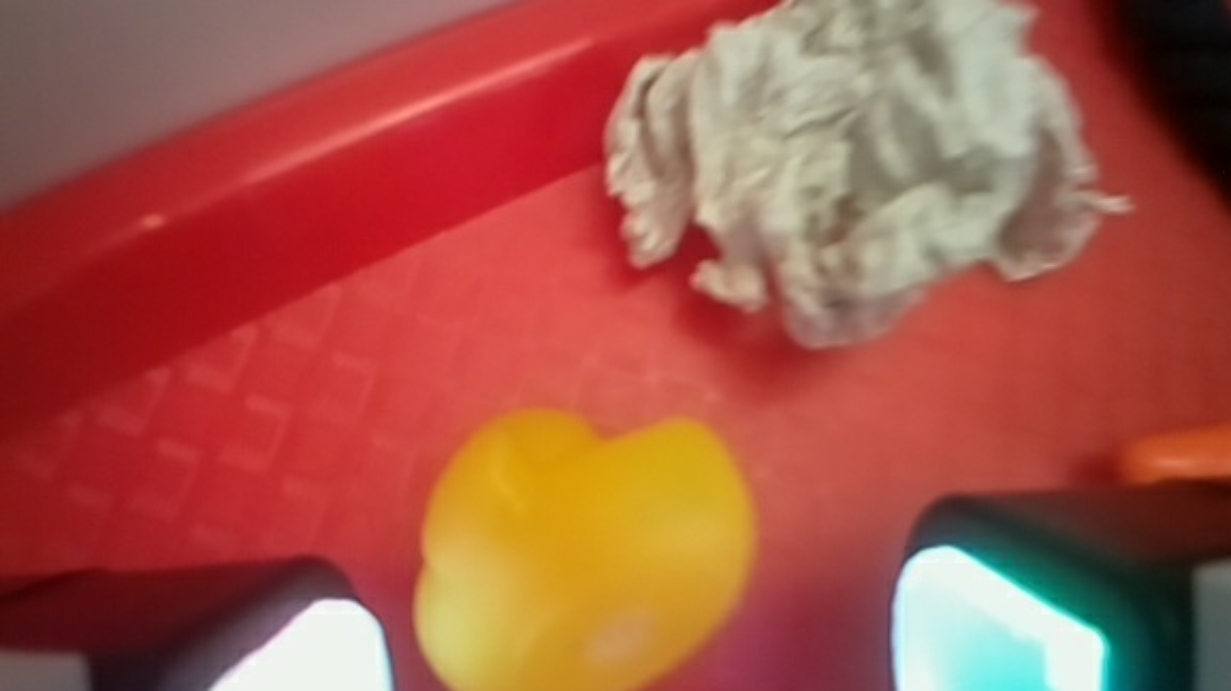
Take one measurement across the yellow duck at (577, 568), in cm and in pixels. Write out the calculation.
Physical size ~ 3.1 cm
Edges: (421, 557), (747, 580)
Apparent size = sqrt((747 - 421)**2 + (580 - 557)**2) = 327 px
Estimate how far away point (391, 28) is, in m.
0.084
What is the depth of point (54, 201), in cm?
7.4
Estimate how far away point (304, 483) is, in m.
0.082
